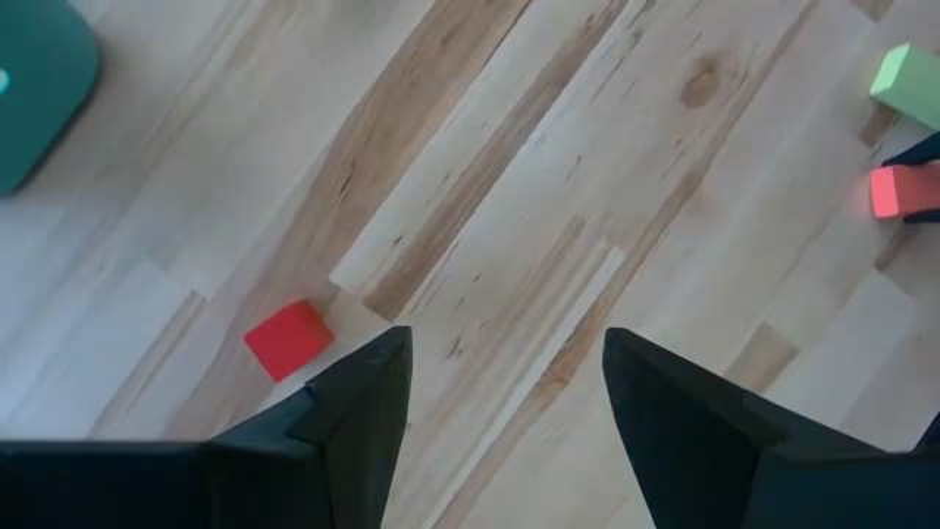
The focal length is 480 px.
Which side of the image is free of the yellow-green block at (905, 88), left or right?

left

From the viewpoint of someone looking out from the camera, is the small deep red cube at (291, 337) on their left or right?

left

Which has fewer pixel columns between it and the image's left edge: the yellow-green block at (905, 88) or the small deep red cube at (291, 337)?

the small deep red cube

